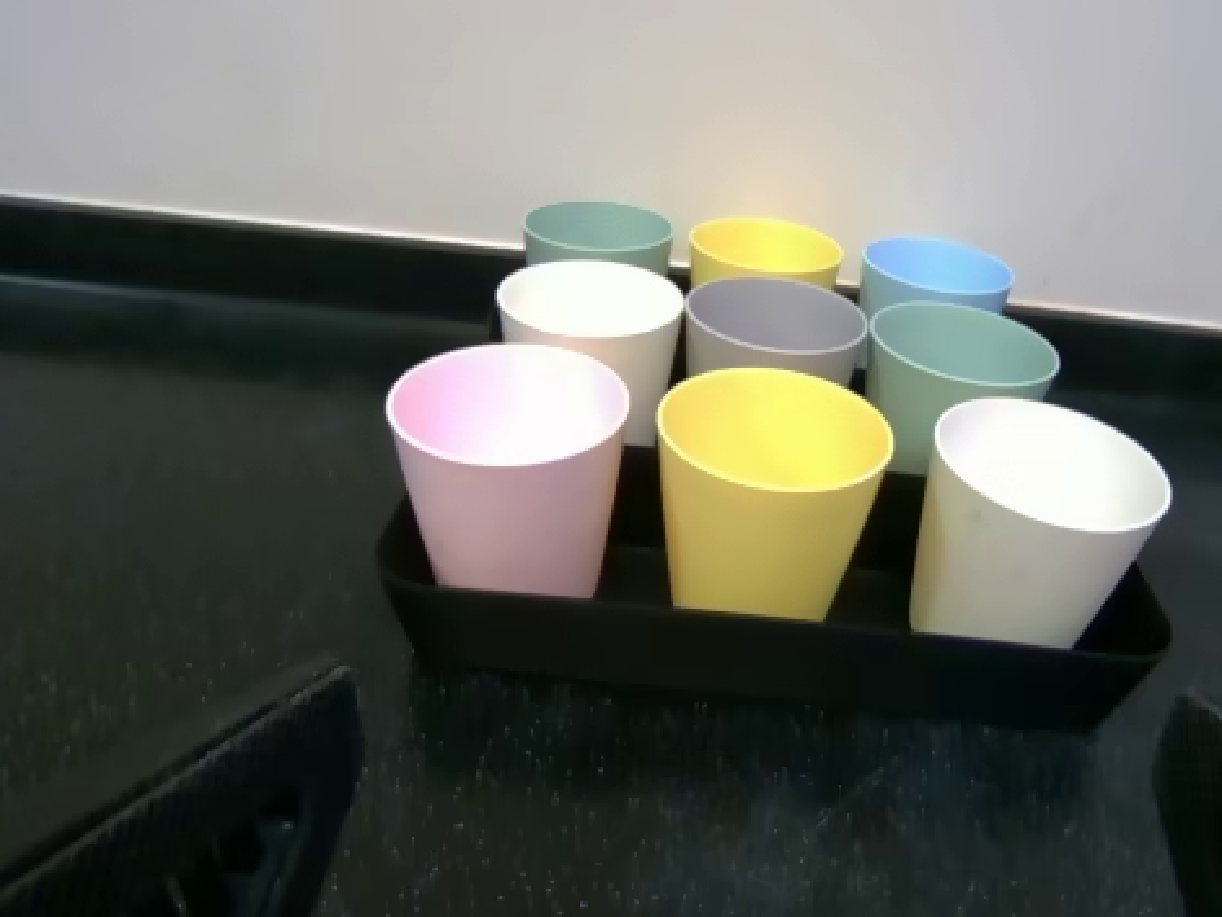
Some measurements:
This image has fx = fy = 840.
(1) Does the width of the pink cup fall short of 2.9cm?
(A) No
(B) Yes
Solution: (A)
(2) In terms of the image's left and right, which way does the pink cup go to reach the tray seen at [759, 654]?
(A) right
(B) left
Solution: (A)
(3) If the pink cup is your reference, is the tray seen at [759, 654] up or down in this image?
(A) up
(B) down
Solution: (B)
